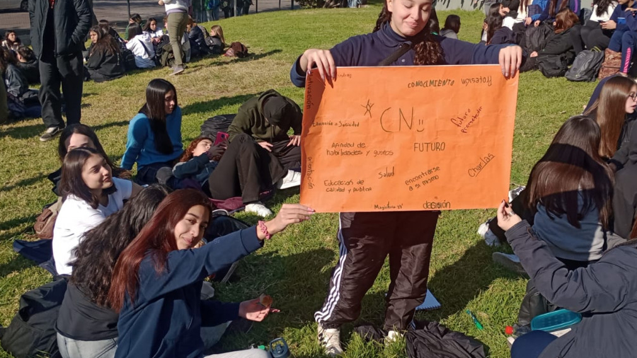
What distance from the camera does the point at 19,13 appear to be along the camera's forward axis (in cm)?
3277

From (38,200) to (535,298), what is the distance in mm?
5222

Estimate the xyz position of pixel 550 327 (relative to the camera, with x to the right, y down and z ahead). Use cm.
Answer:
(134, 86, 341)

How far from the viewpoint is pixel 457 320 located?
4.25m

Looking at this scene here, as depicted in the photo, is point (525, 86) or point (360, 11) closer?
point (525, 86)

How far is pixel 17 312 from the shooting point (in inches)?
159

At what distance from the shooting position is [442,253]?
17.2ft

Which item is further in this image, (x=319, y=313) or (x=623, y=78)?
(x=623, y=78)

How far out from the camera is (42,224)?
5.16 meters

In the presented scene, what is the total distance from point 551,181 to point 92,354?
299 cm

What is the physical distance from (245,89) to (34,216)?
246 inches

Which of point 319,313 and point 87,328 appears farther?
point 319,313

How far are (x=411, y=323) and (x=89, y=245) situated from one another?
6.61ft

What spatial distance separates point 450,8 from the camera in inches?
925

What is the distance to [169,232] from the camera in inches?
122

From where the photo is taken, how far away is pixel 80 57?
8545mm

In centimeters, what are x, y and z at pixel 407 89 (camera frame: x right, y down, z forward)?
(43, -43, 286)

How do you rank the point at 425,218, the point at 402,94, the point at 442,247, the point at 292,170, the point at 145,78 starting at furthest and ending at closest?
the point at 145,78 → the point at 292,170 → the point at 442,247 → the point at 425,218 → the point at 402,94

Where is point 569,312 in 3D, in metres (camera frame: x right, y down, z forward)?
(1.45, 0.77, 3.39)

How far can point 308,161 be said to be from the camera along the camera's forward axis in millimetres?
2908

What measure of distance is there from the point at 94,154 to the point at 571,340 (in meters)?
3.21

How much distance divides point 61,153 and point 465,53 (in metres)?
3.66

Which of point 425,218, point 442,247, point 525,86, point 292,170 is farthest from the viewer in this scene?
point 525,86
